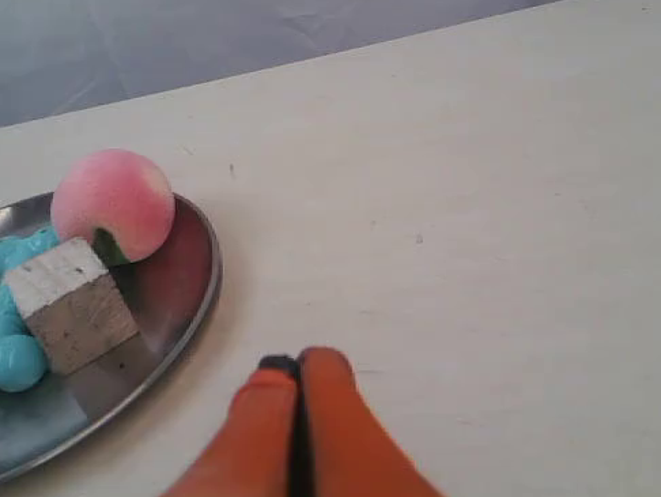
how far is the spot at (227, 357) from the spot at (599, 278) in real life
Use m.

Roughly 0.203 meters in a straight line.

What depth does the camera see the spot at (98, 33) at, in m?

0.767 meters from the camera.

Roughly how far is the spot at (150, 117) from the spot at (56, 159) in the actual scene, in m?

I'd say 0.095 meters.

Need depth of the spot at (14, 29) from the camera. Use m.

That's 0.759 meters.

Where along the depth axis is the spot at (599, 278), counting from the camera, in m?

It's roughly 0.363 meters from the lens.

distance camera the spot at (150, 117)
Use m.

About 0.637 meters.

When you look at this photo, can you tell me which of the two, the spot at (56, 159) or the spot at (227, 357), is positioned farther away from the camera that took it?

The farther one is the spot at (56, 159).

